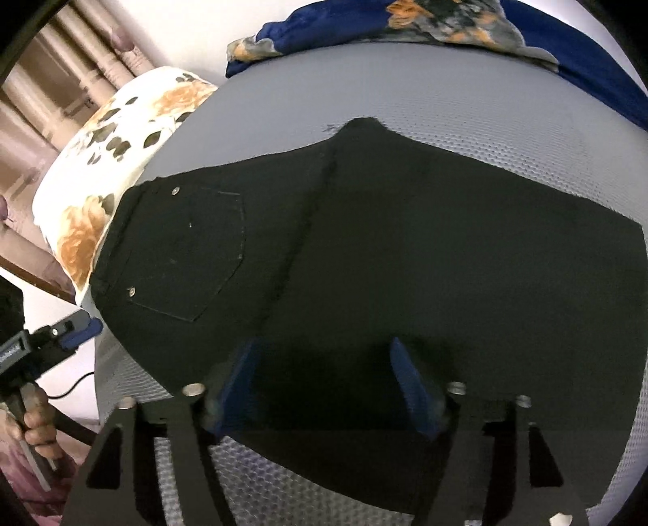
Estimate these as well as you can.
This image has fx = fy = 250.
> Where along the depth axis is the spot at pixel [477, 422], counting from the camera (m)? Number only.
0.051
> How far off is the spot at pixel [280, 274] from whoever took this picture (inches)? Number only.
6.1
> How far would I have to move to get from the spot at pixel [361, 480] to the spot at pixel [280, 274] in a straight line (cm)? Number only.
12.9
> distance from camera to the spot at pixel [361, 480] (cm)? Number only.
9.1
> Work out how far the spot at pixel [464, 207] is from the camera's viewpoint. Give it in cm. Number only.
13.3
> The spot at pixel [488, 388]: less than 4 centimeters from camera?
No
